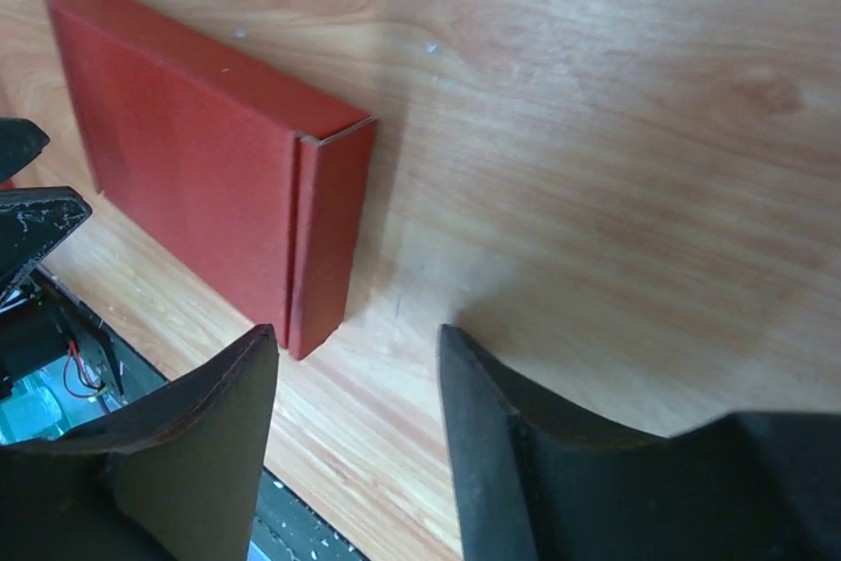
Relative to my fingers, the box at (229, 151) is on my left.
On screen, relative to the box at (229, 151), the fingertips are lower.
